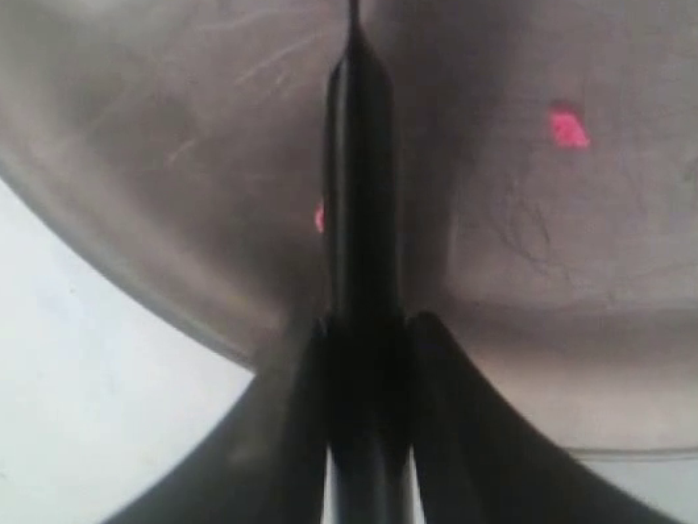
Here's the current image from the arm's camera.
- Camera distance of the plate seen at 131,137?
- The scene depth at the plate seen at 131,137 is 5.0 inches.
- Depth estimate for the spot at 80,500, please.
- The spot at 80,500 has a depth from the camera of 7.4 inches.
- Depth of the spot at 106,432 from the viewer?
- Seen from the camera, the spot at 106,432 lies at a depth of 6.9 inches.
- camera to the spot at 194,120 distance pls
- The spot at 194,120 has a depth from the camera of 4.9 inches.
